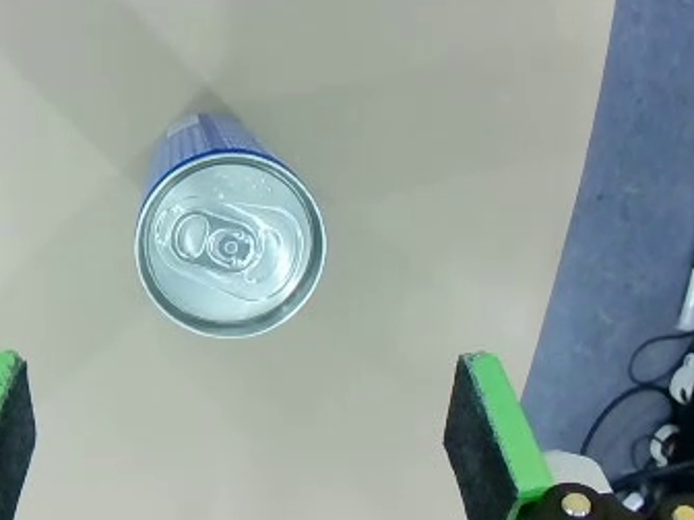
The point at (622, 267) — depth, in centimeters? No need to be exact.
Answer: 146 centimeters or so.
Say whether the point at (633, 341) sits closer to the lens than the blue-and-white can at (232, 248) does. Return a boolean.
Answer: False
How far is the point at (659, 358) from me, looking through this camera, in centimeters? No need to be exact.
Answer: The point at (659, 358) sits about 155 centimeters away.
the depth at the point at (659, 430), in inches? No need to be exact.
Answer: Its depth is about 61 inches.
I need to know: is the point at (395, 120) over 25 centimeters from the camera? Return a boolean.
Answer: True
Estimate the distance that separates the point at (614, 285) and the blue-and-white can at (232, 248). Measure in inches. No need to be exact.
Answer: Somewhere around 55 inches.
